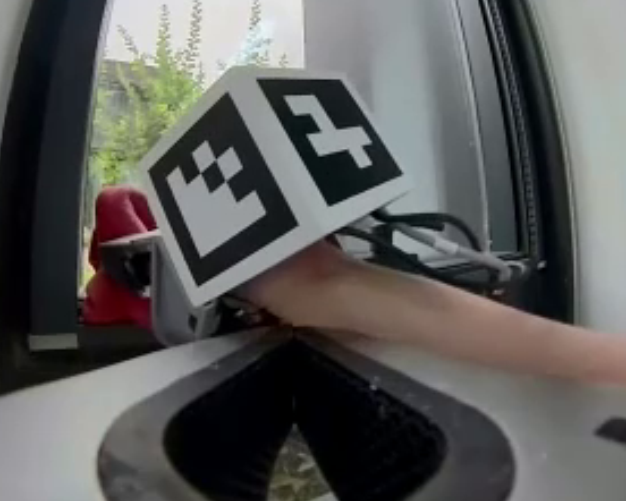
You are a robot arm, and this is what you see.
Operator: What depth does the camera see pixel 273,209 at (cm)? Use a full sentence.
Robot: The range from the camera to pixel 273,209 is 10.1 cm.
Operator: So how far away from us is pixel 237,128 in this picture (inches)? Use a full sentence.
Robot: The range from the camera to pixel 237,128 is 4.0 in.
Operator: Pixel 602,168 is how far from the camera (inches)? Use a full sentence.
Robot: The estimated depth of pixel 602,168 from the camera is 19.8 in.
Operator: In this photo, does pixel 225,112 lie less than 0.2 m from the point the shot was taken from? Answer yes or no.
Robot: yes
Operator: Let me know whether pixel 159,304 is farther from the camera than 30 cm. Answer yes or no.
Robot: no
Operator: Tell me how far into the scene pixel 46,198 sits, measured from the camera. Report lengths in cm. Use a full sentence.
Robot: From the viewpoint of this photo, pixel 46,198 is 18.2 cm away.
